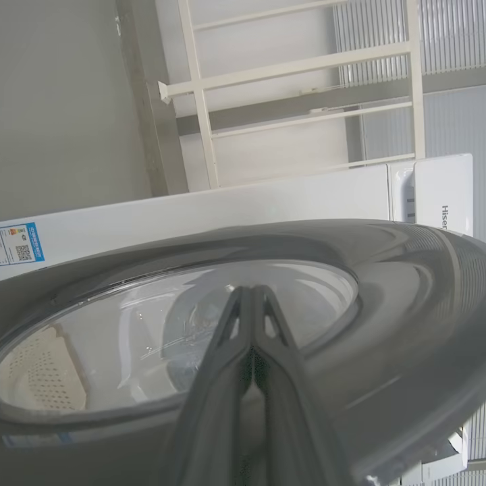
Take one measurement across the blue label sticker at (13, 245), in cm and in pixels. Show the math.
True size ≈ 6.6 cm
Edge pixels: (10, 226), (16, 264)
Size in pixels = √((16 − 10)² + (264 − 226)²) = 38 px
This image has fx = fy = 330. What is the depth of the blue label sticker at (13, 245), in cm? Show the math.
Distance from the camera = focal length × true size / size in pixels = 330 × 6.6 / 38 = 57.3 cm
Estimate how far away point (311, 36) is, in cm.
111.4
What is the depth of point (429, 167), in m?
0.443
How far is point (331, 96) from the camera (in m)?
1.163
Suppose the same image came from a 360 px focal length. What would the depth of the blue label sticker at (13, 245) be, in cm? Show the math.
Distance from the camera = focal length × true size / size in pixels = 360 × 6.6 / 38 = 62.5 cm
